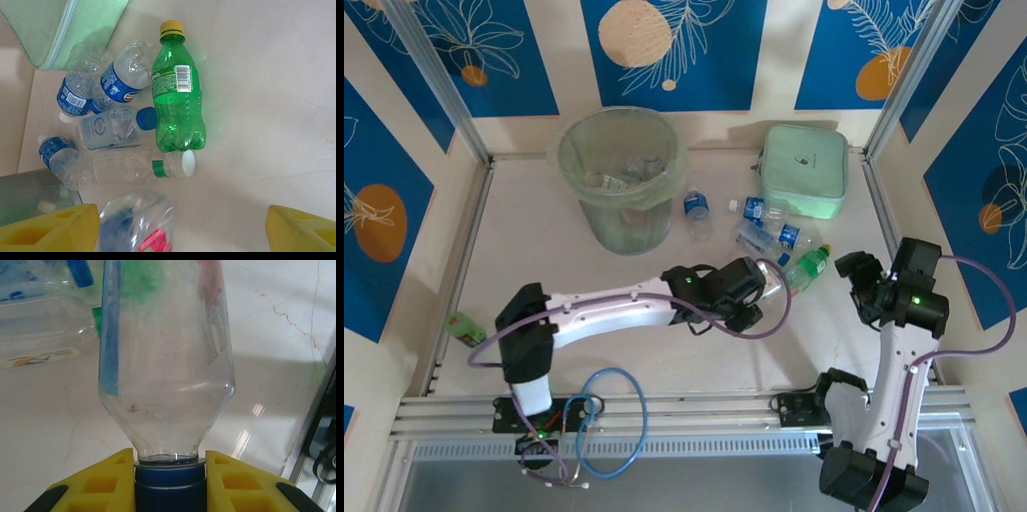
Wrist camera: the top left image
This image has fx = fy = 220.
Which way must you shift to be aligned with the blue-labelled bottles located at (115, 84): left or right? Answer: Left
